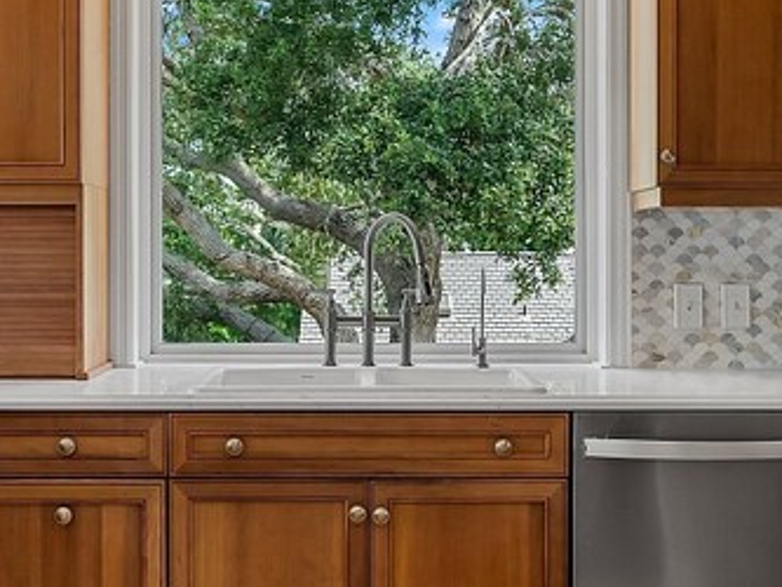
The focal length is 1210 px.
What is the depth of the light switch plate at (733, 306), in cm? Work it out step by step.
Edge pixels: (735, 283), (735, 330)
Actual size ≈ 12.2 cm
Size in pixels = 330 − 283 = 47 px
Depth = focal length × actual size / size in pixels = 1210 × 12.2 / 47 = 314.1 cm
